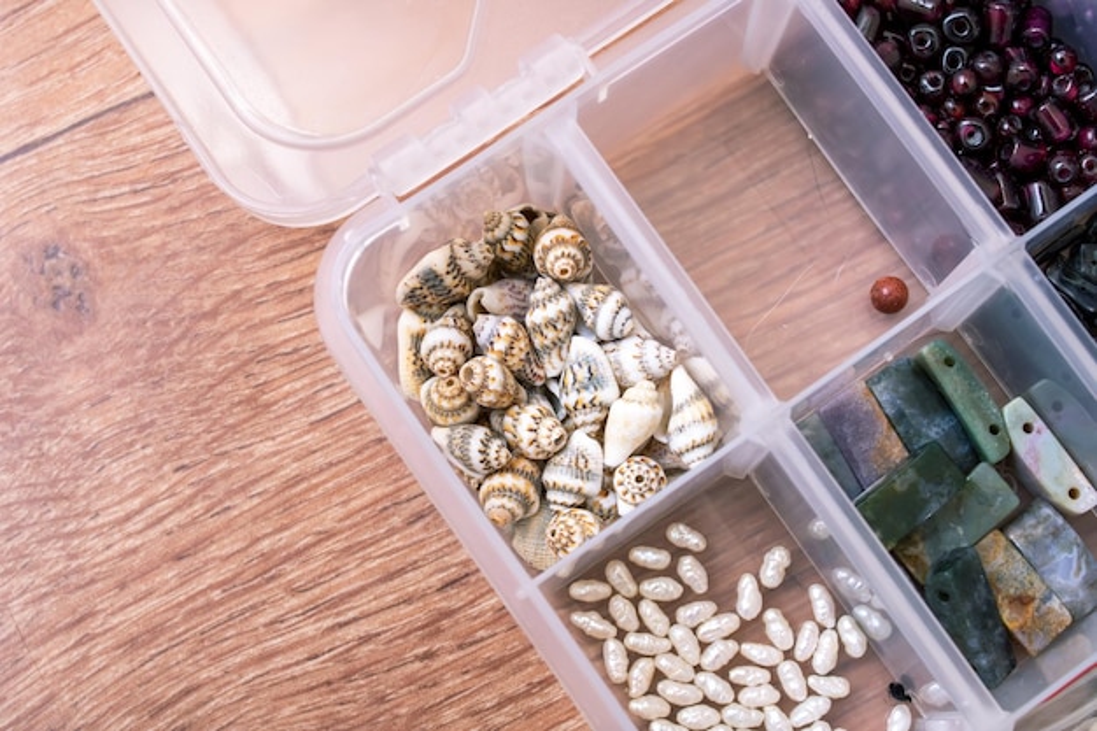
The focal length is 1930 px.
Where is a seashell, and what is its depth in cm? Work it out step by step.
Location: (691, 419)
Opposite edges: (680, 367), (698, 461)
Apparent span = sqrt((698 - 680)^2 + (461 - 367)^2) = 96 px
True span: about 1.3 cm
Depth = focal length * true span / apparent span = 1930 * 1.3 / 96 = 26.1 cm
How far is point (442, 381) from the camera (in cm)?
27.3
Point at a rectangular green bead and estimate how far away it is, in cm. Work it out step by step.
Location: (959, 521)
Opposite edges: (905, 565), (1006, 482)
Apparent span = sqrt((1006 - 905)^2 + (565 - 482)^2) = 131 px
True span: about 1.9 cm
Depth = focal length * true span / apparent span = 1930 * 1.9 / 131 = 28.0 cm
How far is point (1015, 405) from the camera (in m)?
0.277
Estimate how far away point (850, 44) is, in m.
0.278
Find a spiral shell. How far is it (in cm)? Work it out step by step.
Location: (551, 323)
Opposite edges: (549, 277), (552, 377)
Apparent span = sqrt((552 - 549)^2 + (377 - 277)^2) = 100 px
True span: about 1.4 cm
Depth = focal length * true span / apparent span = 1930 * 1.4 / 100 = 27.0 cm
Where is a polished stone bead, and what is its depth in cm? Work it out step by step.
Location: (969, 614)
Opposite edges: (945, 554), (1001, 682)
Apparent span = sqrt((1001 - 945)^2 + (682 - 554)^2) = 140 px
True span: about 1.9 cm
Depth = focal length * true span / apparent span = 1930 * 1.9 / 140 = 26.2 cm
